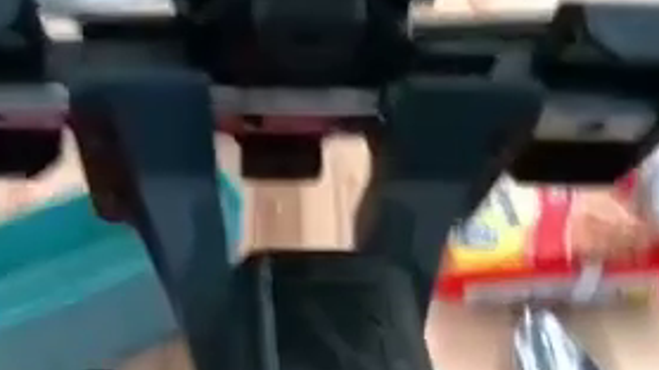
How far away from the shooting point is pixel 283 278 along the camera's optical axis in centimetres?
13.0

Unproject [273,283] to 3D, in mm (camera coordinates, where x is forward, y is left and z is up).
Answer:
(128, 10, -17)

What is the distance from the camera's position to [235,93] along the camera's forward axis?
0.180 metres

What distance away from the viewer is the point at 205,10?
170 millimetres

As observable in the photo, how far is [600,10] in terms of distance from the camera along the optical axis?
175mm

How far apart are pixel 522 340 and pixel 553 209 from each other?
7.4 centimetres

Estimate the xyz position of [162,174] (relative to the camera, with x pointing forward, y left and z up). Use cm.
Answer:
(15.5, 3.4, 0.2)

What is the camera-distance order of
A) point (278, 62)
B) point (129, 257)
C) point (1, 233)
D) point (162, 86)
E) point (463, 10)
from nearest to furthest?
point (162, 86) < point (278, 62) < point (1, 233) < point (129, 257) < point (463, 10)

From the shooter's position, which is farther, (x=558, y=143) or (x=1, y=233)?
(x=1, y=233)

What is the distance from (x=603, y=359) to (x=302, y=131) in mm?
244

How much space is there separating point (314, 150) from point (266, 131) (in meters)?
0.024

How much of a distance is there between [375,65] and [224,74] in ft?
0.111

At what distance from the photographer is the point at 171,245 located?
5.94 inches

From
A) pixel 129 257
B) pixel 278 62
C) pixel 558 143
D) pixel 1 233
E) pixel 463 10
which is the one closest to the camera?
pixel 278 62

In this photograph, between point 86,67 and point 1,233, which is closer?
point 86,67

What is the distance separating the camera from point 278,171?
215 millimetres

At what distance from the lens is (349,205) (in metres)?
0.467

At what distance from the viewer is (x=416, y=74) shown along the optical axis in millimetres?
178

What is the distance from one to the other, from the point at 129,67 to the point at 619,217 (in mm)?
299

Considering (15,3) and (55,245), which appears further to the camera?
(55,245)

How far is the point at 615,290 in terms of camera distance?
381mm

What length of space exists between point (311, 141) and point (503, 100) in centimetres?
5.8

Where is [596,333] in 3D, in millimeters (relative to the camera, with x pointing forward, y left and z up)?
(387, -128, -73)
